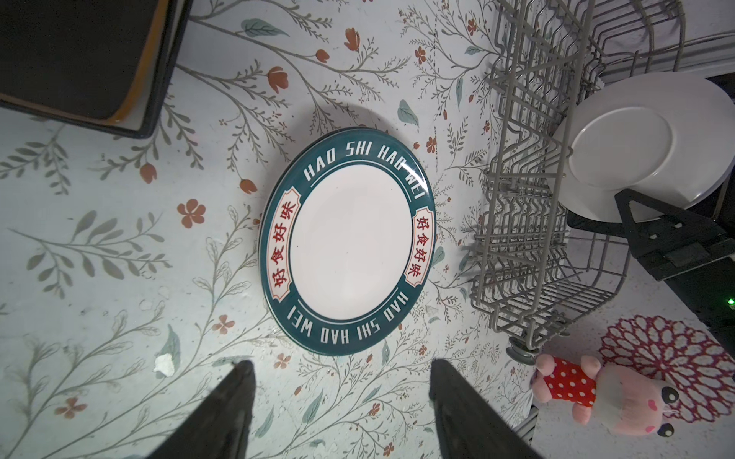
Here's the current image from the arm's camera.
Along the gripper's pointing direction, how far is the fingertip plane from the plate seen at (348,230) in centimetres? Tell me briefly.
13.3 cm from the fingertips.
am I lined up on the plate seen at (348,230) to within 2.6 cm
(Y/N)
Y.
